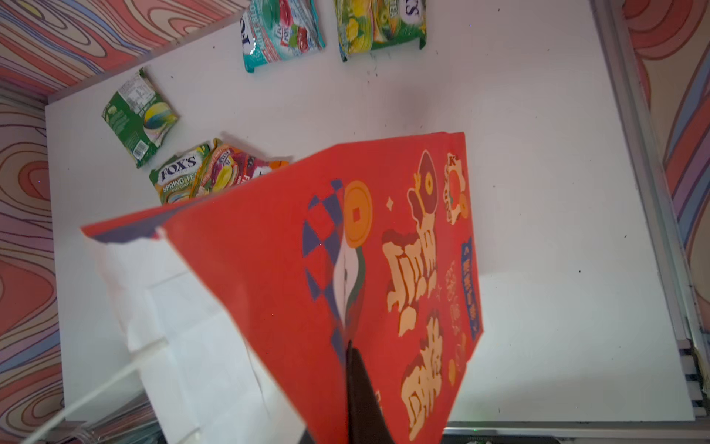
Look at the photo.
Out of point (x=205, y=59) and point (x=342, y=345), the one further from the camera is point (x=205, y=59).
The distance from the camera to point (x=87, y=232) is 0.07 m.
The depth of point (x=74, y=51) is 0.54 m.
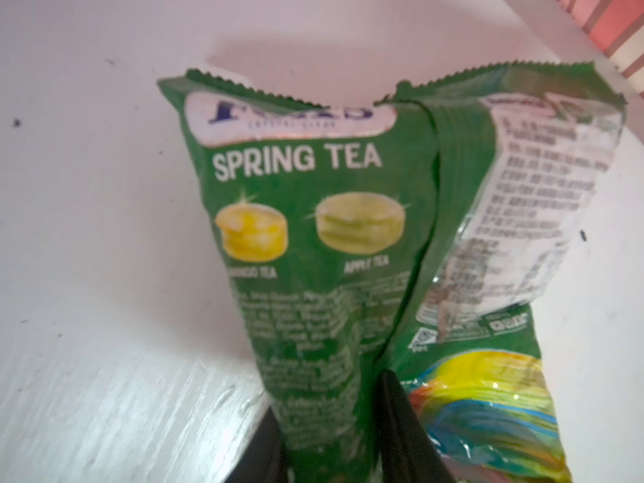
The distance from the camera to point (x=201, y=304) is 0.10 m.
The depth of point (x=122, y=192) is 0.09 m.
